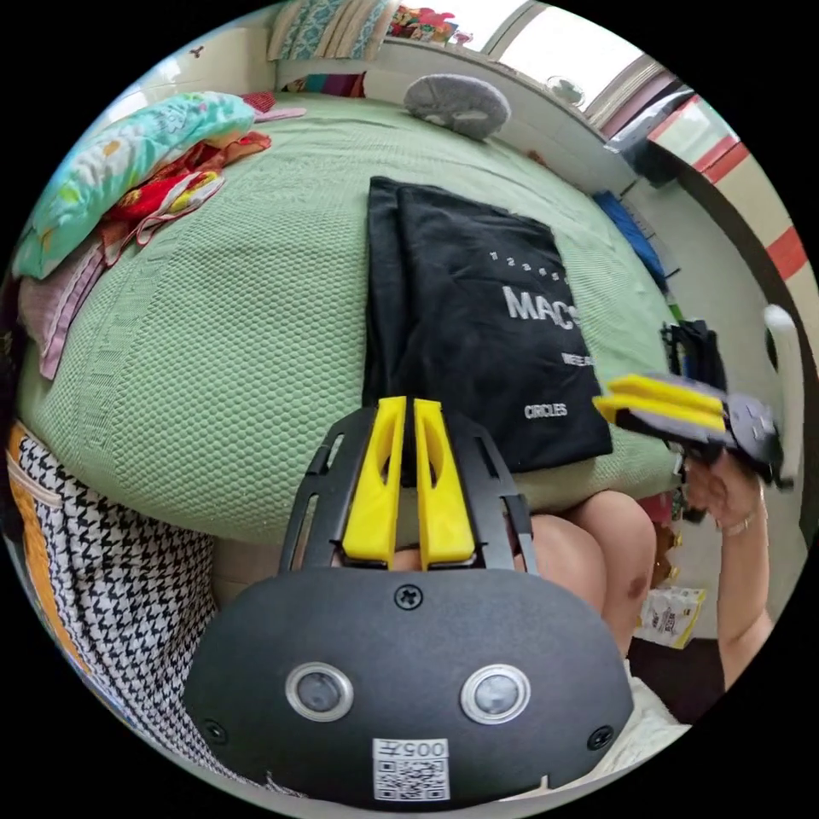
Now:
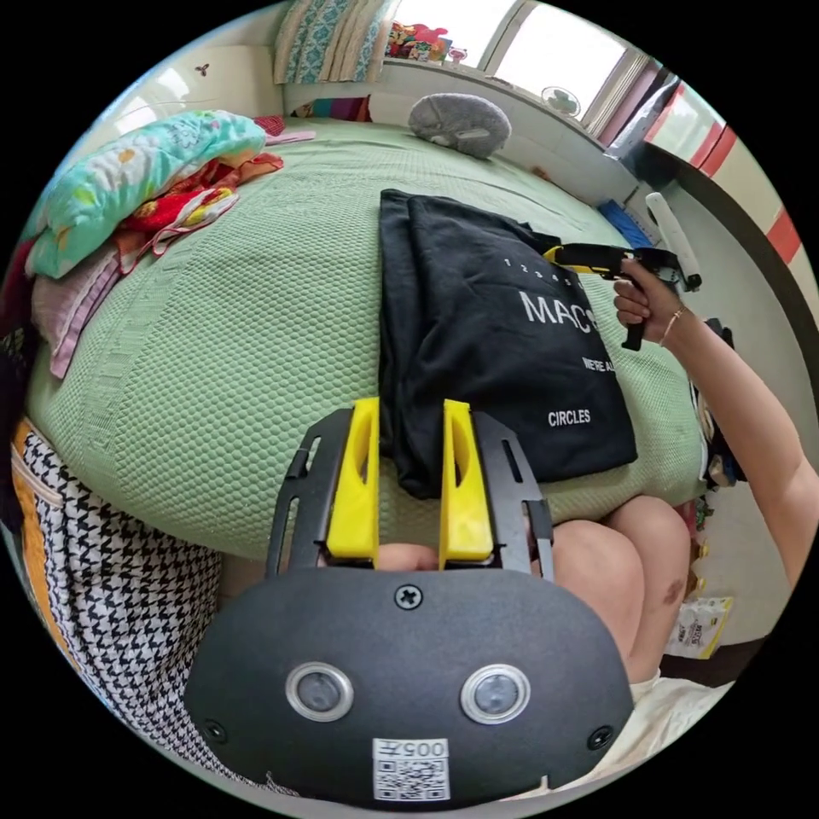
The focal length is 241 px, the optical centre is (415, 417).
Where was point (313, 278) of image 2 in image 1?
[300, 271]
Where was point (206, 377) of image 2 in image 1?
[198, 373]
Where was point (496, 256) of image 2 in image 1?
[483, 249]
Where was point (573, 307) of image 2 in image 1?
[556, 303]
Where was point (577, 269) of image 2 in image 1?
moved
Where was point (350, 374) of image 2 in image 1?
[337, 368]
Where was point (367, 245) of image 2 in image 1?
[354, 235]
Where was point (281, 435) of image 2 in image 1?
[273, 429]
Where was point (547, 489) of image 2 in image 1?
[519, 476]
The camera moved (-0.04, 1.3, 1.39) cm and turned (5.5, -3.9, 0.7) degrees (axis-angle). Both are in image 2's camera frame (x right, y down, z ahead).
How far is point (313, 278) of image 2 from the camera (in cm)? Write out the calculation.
Same point in image 1: (300, 271)
Lens distortion: too large to triangulate
Depth by eye ≈ 19.1 cm
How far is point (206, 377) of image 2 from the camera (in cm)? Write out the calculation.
Same point in image 1: (198, 373)
Lens distortion: too large to triangulate
Depth by eye ≈ 14.8 cm
